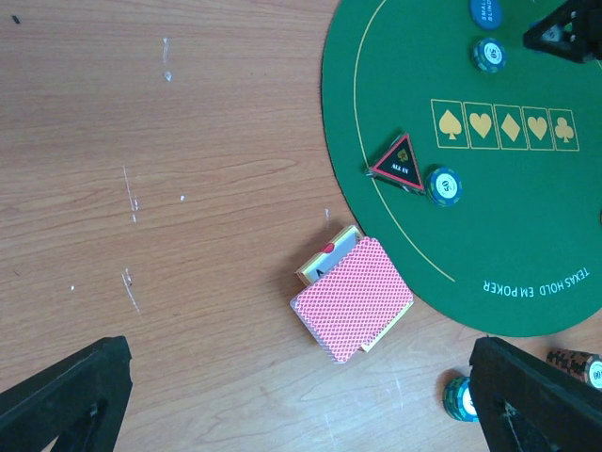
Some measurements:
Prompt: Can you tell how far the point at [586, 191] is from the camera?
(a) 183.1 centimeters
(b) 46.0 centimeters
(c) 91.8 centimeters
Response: b

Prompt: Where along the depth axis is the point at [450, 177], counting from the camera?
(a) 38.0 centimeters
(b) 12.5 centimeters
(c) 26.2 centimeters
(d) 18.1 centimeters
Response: a

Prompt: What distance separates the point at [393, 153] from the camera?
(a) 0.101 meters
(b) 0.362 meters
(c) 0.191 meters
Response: b

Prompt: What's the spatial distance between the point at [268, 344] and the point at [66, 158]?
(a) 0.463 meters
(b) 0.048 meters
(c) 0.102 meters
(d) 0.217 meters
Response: d

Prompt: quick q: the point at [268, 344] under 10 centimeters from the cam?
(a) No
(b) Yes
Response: a

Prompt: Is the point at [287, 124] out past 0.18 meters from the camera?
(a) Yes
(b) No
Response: a

